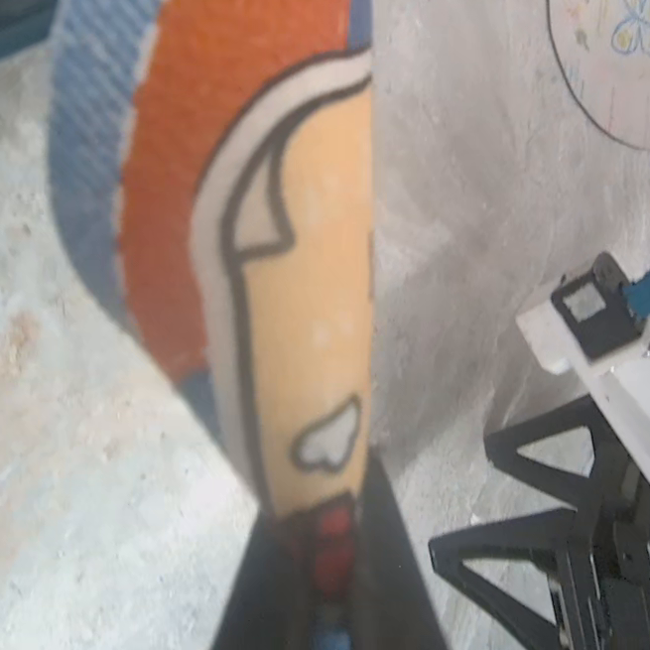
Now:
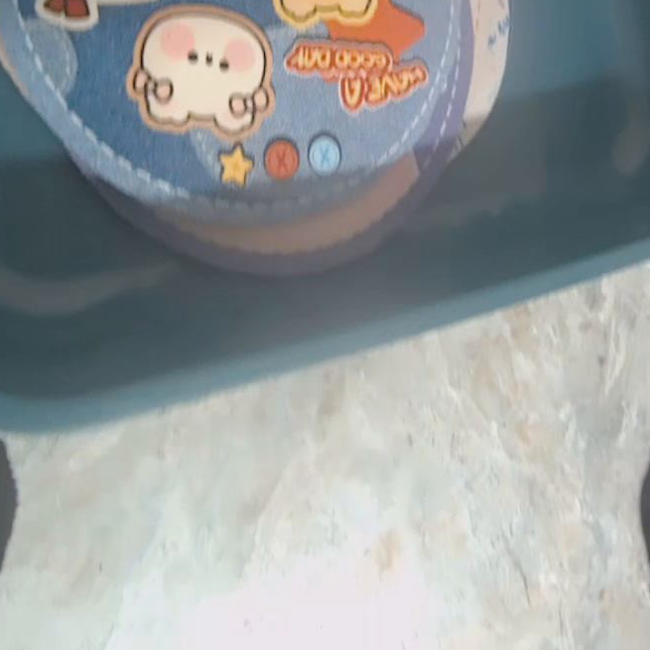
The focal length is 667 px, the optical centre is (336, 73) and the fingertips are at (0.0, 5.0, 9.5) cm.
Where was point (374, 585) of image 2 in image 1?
[15, 361]
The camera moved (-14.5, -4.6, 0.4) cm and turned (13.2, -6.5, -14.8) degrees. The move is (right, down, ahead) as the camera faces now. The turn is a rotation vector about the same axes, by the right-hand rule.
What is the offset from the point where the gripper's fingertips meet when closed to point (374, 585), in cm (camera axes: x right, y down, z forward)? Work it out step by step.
In image 1: (15, 361)
Lens distortion: small
With the camera's turn undone = (15, 361) rotated by (-13.2, 6.5, 14.8) degrees = (-14, 448)
Shift in x = -14 − 374 = -388 px
Pixels from centre = -14 − 336 = -350 px
Depth = (focal length × move right − pixels from centre × move ahead) ÷ shift = (667 × (-14.5) − (-350) × 0.4) ÷ (-388) = (-9671.5 − (-140)) ÷ (-388) = -9531.5 ÷ (-388) = 24.6 cm
Right of the camera ≈ 1.4 cm
Down from the camera ≈ 17.7 cm
Offset = (right, down, depth) − fingertips = (1.4, 17.7, 24.6) − (0.0, 5.0, 9.5) = (1.4, 12.7, 15.1) cm
Would closing now pinch that exact spot? no
